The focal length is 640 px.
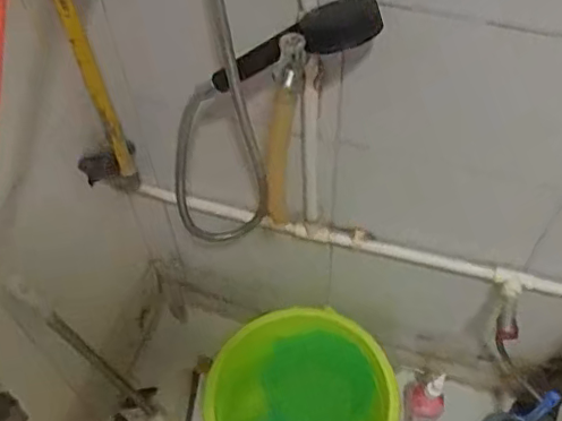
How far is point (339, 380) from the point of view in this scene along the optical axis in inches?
44.84

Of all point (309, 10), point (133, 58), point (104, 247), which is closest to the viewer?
point (309, 10)

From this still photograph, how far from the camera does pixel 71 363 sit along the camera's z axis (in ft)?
3.401

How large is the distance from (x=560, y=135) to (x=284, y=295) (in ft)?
2.573

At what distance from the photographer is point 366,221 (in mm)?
1031

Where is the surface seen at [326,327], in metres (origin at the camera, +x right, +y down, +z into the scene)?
(0.086, 0.218, 1.173)

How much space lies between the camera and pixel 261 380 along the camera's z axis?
114.5cm

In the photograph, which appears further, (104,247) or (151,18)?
(104,247)

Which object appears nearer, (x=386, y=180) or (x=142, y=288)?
(x=386, y=180)

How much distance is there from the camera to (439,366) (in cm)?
134.3

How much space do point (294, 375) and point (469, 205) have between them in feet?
1.484

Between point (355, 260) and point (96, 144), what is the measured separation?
57.4 cm

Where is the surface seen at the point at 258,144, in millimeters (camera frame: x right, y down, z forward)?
(-30, -92, 890)

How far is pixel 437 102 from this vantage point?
78.2 cm

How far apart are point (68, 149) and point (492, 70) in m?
0.692

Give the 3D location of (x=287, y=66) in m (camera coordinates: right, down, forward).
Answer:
(0.007, -0.154, 0.681)

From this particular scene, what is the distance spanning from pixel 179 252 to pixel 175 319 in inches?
8.85

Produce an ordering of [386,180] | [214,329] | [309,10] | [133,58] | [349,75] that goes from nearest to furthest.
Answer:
[309,10] → [349,75] → [386,180] → [133,58] → [214,329]

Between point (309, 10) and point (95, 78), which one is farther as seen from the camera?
point (95, 78)

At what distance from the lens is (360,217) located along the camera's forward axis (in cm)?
102.9

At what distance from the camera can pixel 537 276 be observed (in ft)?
3.301

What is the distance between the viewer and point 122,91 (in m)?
1.125

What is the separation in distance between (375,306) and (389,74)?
2.211 feet
